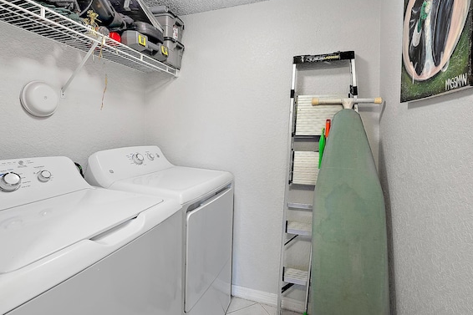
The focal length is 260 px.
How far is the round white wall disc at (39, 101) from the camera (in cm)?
139.1
